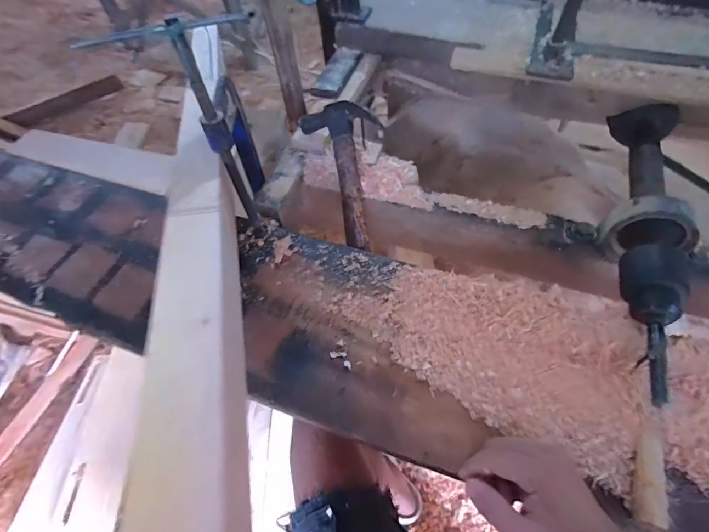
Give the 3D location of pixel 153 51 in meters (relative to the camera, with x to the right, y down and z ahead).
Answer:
(-1.035, -1.101, 2.010)

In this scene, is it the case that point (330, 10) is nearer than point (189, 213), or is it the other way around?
point (189, 213)

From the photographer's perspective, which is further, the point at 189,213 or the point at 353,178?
the point at 353,178

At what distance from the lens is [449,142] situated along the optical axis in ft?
3.221

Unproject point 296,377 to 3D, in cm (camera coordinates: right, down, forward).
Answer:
(-6.5, 12.7, 44.4)

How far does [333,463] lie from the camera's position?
53.2cm

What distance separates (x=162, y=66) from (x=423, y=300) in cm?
217.4

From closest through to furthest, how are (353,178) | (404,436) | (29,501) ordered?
(404,436)
(353,178)
(29,501)

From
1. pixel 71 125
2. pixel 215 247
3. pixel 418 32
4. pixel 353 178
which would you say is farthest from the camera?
pixel 71 125

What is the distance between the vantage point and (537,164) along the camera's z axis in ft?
3.283

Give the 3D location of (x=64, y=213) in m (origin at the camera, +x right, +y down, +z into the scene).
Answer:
(-0.436, -0.079, 0.587)

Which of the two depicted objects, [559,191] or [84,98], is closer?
[559,191]

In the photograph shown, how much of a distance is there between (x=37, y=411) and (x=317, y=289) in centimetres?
110.0

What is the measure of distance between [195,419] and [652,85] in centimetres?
68.6

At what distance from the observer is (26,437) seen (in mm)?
1058

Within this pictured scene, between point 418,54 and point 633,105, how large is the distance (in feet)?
1.126

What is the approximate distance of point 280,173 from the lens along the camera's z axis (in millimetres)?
600

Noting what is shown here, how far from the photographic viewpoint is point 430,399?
42.6 cm

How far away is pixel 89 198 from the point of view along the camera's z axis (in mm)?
602

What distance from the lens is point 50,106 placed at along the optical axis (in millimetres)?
1749

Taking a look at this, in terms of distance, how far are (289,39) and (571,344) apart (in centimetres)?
53.7

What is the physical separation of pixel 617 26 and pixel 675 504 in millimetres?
685

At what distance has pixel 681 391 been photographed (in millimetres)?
406
